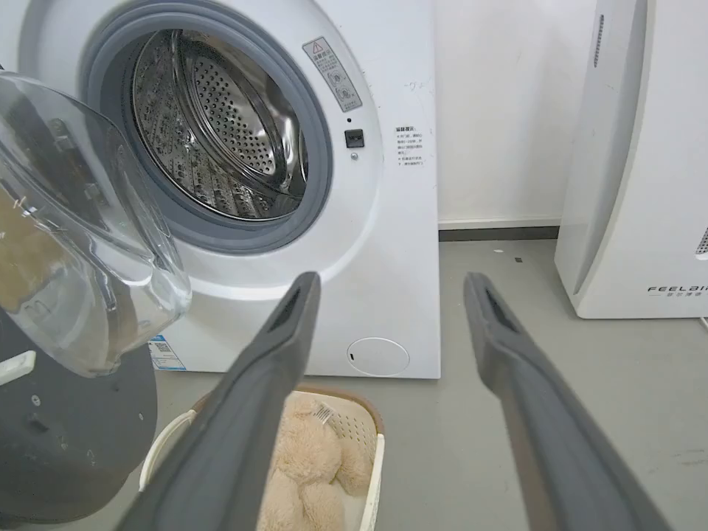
### How much farther than the spot at [410, 155] is the spot at [487, 94] from the camera? Report lengths in cm.
38.5 cm

### How much farther than the spot at [661, 490] is the spot at [694, 410] from the camera? Report lengths in cm.
7.9 cm

### Of the spot at [282, 459] and the spot at [440, 403], which lies nearer to the camera?
the spot at [282, 459]

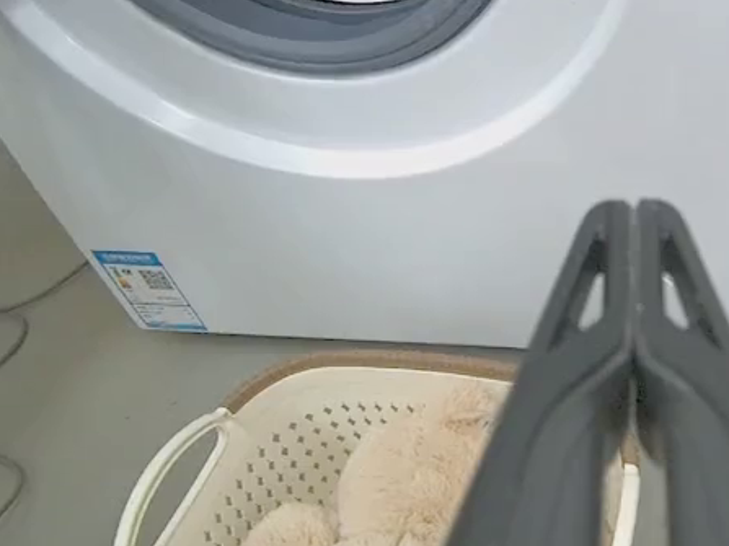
### How much farther than the spot at [260, 184] is the spot at [44, 194] from the camera? Report lengths in cm.
11.0 cm

### How much farther than the spot at [620, 158] is the spot at [335, 434] from the camera? Report lengths in cm.
12.5 cm

### Of the spot at [574, 139] and the spot at [377, 129], which lies nearer to the camera?
the spot at [574, 139]

